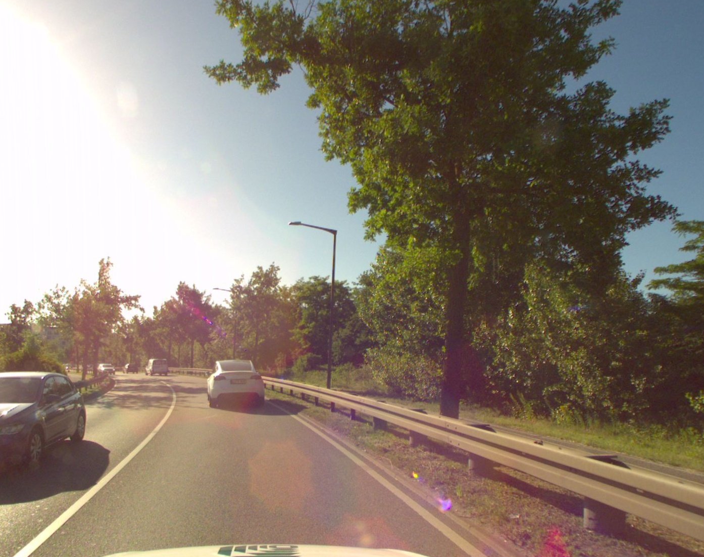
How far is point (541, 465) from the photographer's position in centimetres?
451

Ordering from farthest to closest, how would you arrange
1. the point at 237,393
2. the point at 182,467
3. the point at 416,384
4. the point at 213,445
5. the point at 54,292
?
the point at 54,292
the point at 416,384
the point at 237,393
the point at 213,445
the point at 182,467

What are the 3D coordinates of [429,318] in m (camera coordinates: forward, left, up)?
(18.82, -2.64, -1.51)

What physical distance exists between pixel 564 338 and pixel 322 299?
142 feet

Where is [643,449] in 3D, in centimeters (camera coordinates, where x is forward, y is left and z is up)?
(924, -485, -294)

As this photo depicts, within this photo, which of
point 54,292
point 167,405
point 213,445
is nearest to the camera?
point 213,445

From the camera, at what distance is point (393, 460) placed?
680 cm

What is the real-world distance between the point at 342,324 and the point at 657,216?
4984cm

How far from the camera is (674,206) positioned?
693 centimetres

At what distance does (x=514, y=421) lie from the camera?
515 inches

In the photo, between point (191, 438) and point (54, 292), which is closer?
point (191, 438)

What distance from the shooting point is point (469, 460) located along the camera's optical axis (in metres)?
6.20

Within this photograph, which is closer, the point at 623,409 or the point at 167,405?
the point at 623,409

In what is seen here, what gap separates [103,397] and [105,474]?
17008 millimetres

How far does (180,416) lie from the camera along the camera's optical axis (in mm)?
12915

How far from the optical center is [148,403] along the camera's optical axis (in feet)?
56.8

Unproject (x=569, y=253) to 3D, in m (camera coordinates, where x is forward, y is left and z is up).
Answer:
(7.29, -2.74, 0.26)

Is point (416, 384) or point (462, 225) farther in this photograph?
point (416, 384)

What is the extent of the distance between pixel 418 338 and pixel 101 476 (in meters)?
14.7

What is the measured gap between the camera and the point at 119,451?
7373 millimetres

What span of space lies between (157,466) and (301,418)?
6.14 m

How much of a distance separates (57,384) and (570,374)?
11.5 m

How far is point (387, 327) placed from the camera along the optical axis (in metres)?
20.5
